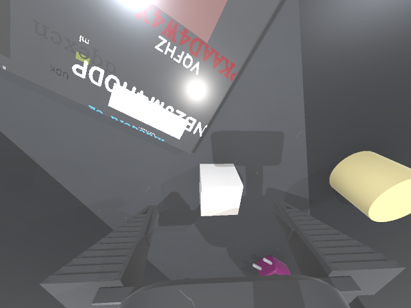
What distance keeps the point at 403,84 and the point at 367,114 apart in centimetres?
3.0

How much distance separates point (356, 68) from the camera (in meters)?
0.113

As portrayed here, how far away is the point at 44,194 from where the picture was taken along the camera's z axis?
14.6cm

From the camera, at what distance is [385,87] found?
121 mm

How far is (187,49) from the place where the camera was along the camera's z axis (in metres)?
0.090

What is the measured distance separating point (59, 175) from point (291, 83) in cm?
21.4

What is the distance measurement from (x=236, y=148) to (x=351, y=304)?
1.220 feet

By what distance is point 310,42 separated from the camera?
10.3cm

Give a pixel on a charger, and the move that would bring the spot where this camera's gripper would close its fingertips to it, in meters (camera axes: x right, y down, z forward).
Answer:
(271,266), offset (0.087, 0.122, 0.101)

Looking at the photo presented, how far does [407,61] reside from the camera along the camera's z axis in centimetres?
11.3

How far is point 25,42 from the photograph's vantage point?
0.083 meters

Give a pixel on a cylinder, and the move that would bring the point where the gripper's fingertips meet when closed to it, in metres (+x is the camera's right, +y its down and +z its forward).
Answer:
(374, 185), offset (0.132, -0.016, 0.007)

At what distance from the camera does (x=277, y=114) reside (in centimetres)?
12.5

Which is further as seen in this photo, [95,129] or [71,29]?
[95,129]

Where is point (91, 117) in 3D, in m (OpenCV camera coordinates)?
(-0.088, -0.028, 0.115)

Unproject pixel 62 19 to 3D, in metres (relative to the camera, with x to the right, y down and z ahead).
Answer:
(-0.077, -0.072, 0.080)

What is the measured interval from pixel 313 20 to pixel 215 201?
14.2 centimetres

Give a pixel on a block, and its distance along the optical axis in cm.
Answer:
(219,189), 11.6 cm
